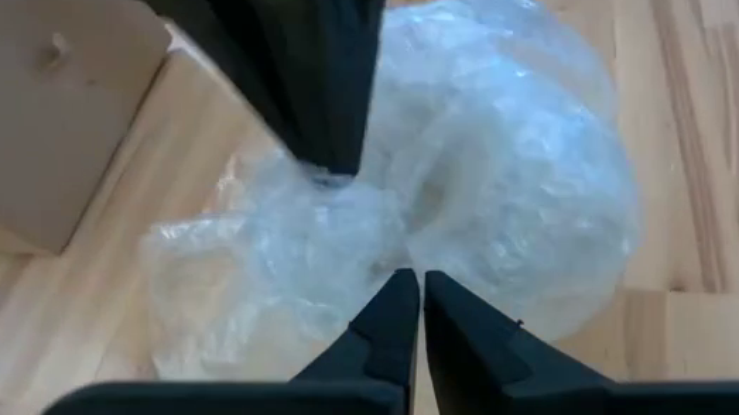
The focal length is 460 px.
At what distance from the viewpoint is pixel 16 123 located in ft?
1.20

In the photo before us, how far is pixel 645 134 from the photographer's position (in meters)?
0.22

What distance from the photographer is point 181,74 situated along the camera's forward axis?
1.462ft

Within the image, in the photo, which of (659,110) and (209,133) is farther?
(209,133)

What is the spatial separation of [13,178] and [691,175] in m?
0.45

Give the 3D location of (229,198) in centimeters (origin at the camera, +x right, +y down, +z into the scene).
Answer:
(-9.8, -0.6, 32.3)

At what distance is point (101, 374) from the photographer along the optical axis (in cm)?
28.6

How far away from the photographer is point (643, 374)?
0.17m

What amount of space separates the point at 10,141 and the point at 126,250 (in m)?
0.13

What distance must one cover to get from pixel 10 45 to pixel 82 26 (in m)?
0.07

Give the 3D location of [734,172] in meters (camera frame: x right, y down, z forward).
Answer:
(0.160, -0.015, 0.195)

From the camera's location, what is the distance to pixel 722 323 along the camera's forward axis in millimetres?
169

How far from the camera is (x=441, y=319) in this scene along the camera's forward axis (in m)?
0.08

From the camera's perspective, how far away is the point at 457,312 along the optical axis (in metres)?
0.08

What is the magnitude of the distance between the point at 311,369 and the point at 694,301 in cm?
18.0

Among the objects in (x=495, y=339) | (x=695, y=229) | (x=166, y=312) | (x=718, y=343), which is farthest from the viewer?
(x=166, y=312)

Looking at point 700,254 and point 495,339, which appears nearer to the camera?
point 495,339

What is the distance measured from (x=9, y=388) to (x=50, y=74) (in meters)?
0.25

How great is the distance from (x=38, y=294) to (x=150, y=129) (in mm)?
161

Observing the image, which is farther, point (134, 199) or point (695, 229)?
point (134, 199)

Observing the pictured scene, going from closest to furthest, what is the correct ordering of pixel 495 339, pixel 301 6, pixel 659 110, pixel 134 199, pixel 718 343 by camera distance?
pixel 495 339, pixel 301 6, pixel 718 343, pixel 659 110, pixel 134 199

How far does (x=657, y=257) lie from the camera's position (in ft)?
0.62

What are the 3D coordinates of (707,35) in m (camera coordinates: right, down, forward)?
(0.177, -0.090, 0.234)
